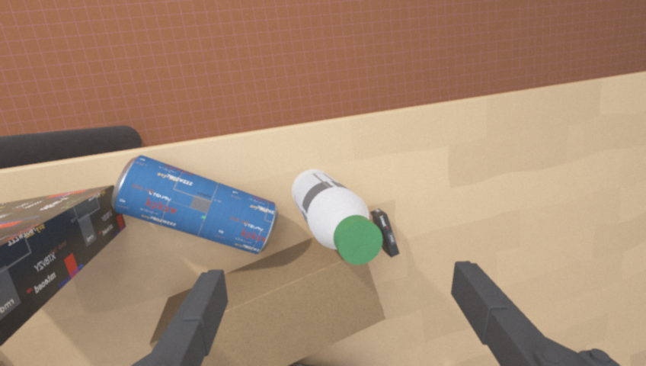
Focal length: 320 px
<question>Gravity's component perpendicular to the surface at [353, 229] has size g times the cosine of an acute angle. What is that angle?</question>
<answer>about 1°</answer>
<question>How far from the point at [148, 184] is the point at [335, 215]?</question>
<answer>about 0.156 meters</answer>
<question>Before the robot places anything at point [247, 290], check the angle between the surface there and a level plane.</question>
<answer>about 90°</answer>
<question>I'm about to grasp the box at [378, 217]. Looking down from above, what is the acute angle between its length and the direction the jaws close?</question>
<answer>about 71°</answer>
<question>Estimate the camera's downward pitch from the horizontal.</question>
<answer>about 72°</answer>
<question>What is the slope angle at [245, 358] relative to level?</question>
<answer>about 0°</answer>
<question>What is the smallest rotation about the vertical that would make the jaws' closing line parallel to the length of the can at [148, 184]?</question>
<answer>about 25°</answer>
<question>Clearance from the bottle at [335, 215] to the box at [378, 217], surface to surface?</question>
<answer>about 0.049 meters</answer>
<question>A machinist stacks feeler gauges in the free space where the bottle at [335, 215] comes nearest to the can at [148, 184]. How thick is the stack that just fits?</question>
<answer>about 0.018 meters</answer>
